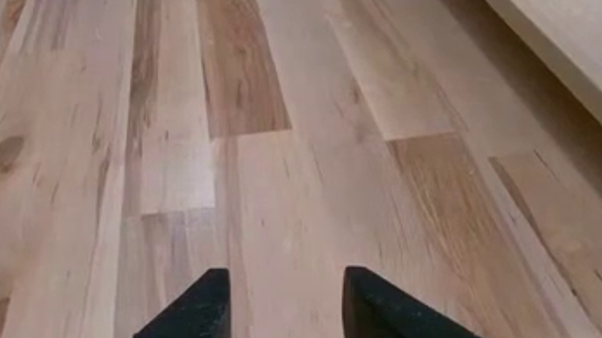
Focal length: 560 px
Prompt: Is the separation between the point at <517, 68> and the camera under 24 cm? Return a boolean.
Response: false

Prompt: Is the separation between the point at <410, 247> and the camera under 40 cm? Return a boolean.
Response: true

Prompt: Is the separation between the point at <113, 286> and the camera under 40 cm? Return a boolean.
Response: true

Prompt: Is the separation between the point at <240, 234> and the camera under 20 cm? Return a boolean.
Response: false

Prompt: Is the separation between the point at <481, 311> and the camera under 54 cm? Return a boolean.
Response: true

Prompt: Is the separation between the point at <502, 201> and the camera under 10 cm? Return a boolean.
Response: false

